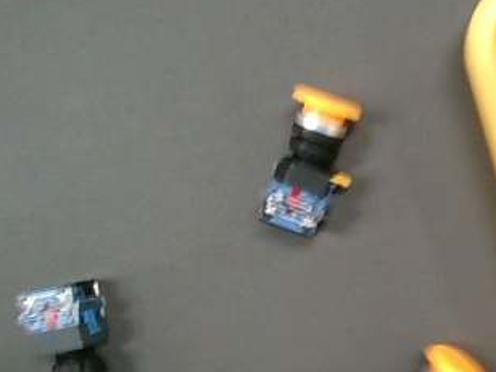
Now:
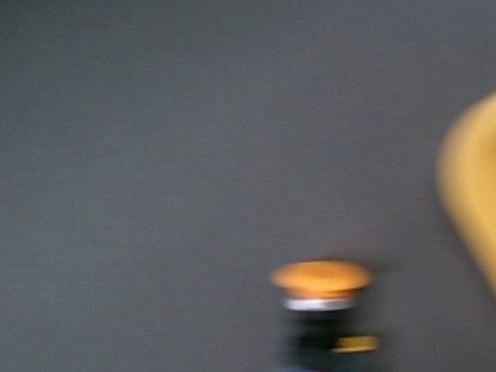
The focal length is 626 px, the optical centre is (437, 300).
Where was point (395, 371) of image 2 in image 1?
[364, 217]
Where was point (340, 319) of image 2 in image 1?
[329, 146]
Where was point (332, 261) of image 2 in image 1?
[333, 97]
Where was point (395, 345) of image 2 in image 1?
[372, 193]
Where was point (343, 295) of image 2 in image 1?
[334, 122]
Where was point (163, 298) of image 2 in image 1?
[161, 94]
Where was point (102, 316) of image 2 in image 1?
[94, 97]
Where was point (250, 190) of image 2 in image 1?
[273, 11]
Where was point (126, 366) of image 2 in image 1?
[104, 153]
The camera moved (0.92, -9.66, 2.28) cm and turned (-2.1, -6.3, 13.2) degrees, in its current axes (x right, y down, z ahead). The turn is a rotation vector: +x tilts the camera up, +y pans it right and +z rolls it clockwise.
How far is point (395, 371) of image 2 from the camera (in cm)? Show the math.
In image 1: (364, 217)
Lens distortion: small
Corrected for the turn = (364, 217) rotated by (2.1, 6.3, -13.2) degrees = (413, 205)
Shift in y = 205 − 371 = -166 px
Pixels from centre = 205 − 300 = -95 px
Depth = (focal length × move down − pixels from centre × move ahead) ÷ shift = (626 × (-9.66) − (-95) × 2.28) ÷ (-166) = (-6047.16 − (-216.6)) ÷ (-166) = -5830.56 ÷ (-166) = 35.1 cm
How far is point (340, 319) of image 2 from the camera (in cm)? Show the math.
In image 1: (329, 146)
Lens distortion: small
Corrected for the turn = (329, 146) rotated by (2.1, 6.3, -13.2) degrees = (363, 145)
Shift in y = 145 − 319 = -174 px
Pixels from centre = 145 − 300 = -155 px
Depth = (focal length × move down − pixels from centre × move ahead) ÷ shift = (626 × (-9.66) − (-155) × 2.28) ÷ (-174) = (-6047.16 − (-353.4)) ÷ (-174) = -5693.76 ÷ (-174) = 32.7 cm
